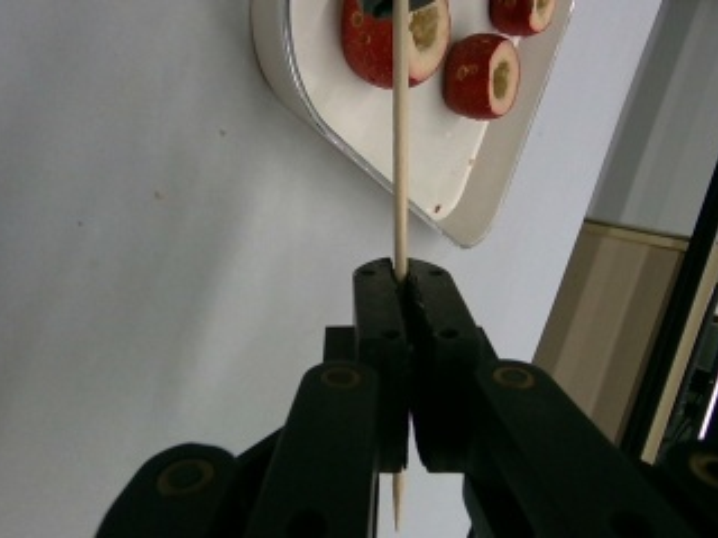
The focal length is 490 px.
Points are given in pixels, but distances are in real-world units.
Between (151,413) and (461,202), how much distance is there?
5.99 inches

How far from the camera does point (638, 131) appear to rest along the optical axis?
1427mm

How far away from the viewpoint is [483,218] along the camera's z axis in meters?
0.215

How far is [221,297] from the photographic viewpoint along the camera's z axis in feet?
0.422

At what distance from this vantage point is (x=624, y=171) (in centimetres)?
141.6

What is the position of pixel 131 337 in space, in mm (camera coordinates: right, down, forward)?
(-52, 16, 110)

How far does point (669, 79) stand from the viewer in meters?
1.425

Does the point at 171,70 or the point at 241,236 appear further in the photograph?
the point at 241,236

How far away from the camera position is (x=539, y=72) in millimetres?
221

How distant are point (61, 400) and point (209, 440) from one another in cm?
4.9

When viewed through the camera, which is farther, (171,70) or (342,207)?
(342,207)

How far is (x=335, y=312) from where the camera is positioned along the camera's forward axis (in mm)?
173

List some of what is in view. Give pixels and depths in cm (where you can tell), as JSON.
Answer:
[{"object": "fruit halves", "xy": [481, 72], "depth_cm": 16.9}, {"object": "skewer", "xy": [400, 169]}, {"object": "tray", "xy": [465, 214], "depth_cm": 21.6}]

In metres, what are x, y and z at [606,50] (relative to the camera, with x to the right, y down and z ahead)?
(0.183, -0.161, 0.358)

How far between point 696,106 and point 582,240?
1.626ft

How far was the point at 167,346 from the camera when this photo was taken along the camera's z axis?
119mm

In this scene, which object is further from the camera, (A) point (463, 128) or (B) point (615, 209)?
(B) point (615, 209)

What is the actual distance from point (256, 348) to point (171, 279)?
0.131 feet
